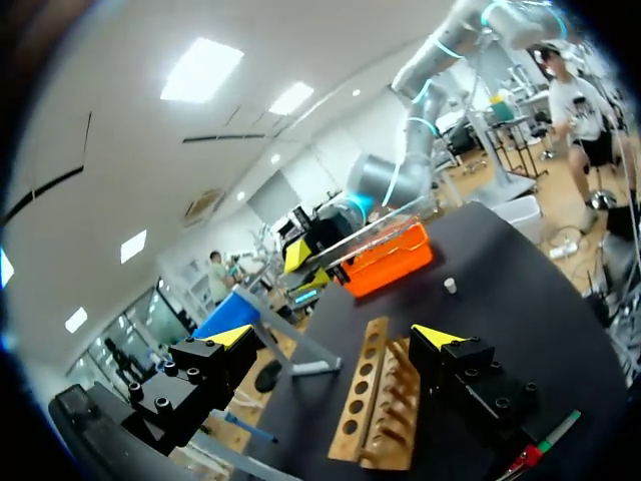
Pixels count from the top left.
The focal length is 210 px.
Operator: What depth does the camera see the rack at (373, 402) at? In cm, please.
Robot: 21 cm
Operator: I want to know how far the rack at (373, 402) is from pixel (246, 135). In cm, please.
Robot: 356 cm
Operator: Could you check which is nearer to the camera, pixel (385, 143) or pixel (246, 135)?
Robot: Pixel (246, 135)
Operator: Estimate how far pixel (258, 93) lies from pixel (195, 94) in the physical scene. In cm, please.
Robot: 100 cm
